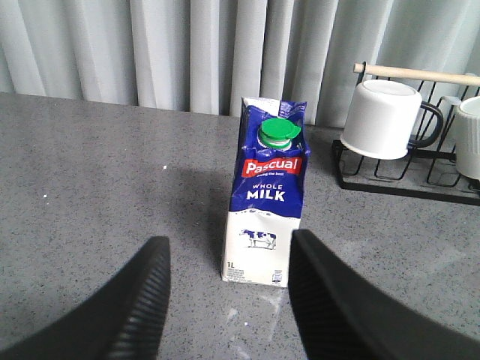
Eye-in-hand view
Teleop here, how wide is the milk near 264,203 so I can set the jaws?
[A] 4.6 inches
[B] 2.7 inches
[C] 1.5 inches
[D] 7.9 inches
B
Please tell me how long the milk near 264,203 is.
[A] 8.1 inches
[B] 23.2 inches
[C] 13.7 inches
A
